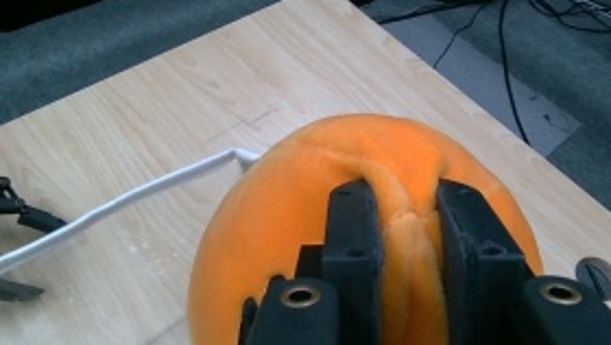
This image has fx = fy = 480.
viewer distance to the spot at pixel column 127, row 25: 155.3 centimeters
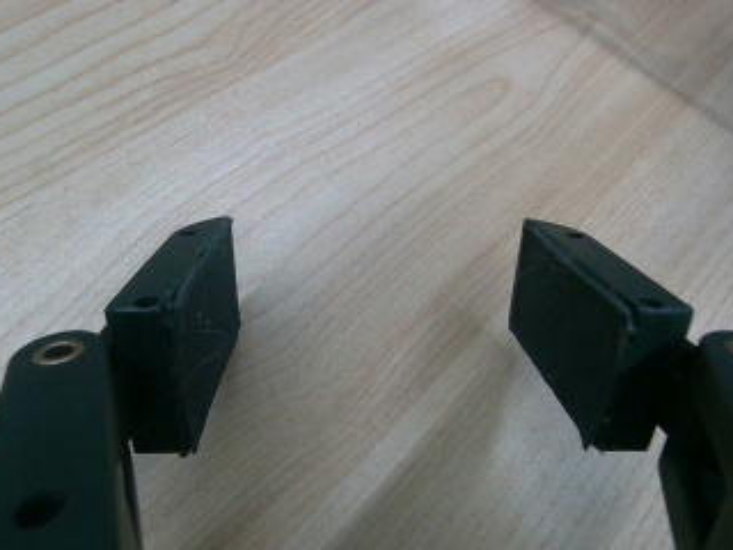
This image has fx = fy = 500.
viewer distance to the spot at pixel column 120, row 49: 13.4 centimeters
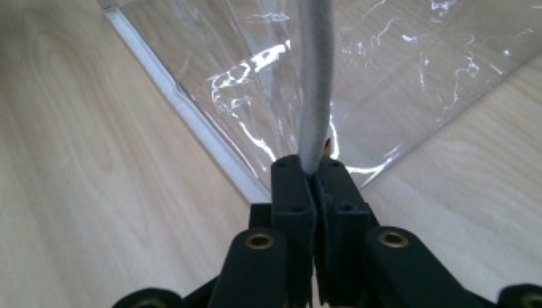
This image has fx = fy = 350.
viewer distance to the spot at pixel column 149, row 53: 21.9 centimeters
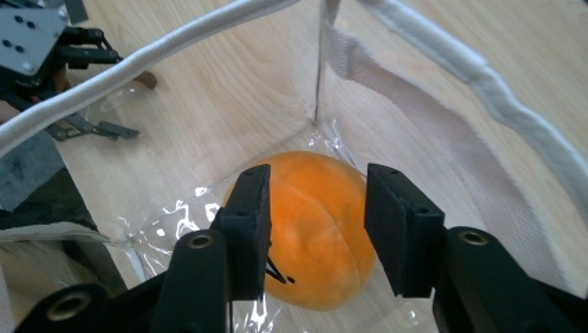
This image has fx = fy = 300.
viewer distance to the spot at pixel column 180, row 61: 35.3 centimeters
